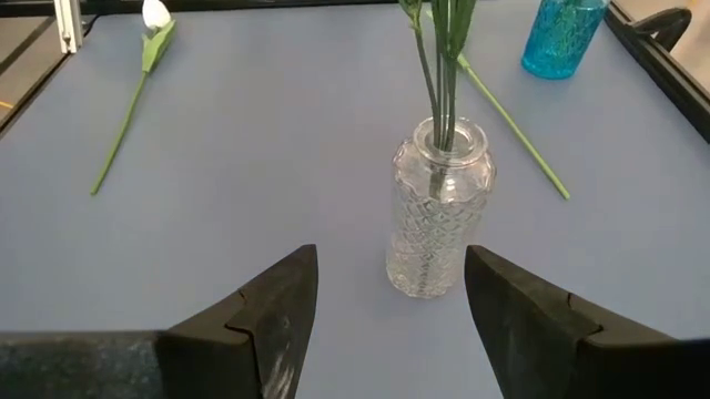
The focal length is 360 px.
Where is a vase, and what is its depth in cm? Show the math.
Pixel: (568, 20)
Edge pixels: (534, 24), (589, 44)
Span in the image = √((589 - 534)² + (44 - 24)²) = 59 px
Real span ≈ 6.3 cm
Depth = focal length · real span / span in the image = 360 · 6.3 / 59 = 38.4 cm
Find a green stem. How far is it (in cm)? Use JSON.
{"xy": [141, 83], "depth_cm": 43.0}
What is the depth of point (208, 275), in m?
0.28
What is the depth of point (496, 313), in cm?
8.5
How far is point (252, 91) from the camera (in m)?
0.42
